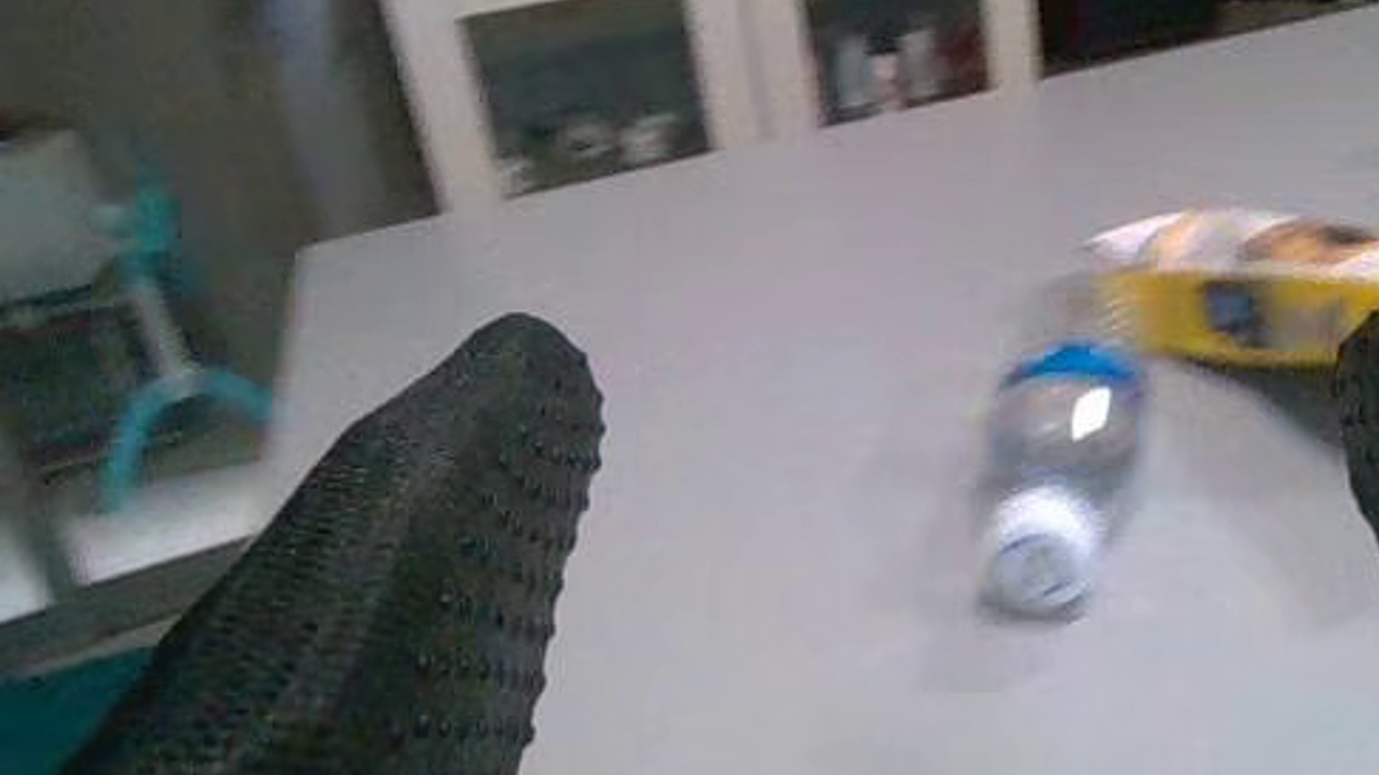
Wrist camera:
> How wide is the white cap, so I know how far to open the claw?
0.029 metres.
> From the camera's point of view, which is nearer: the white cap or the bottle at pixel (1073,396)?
The white cap.
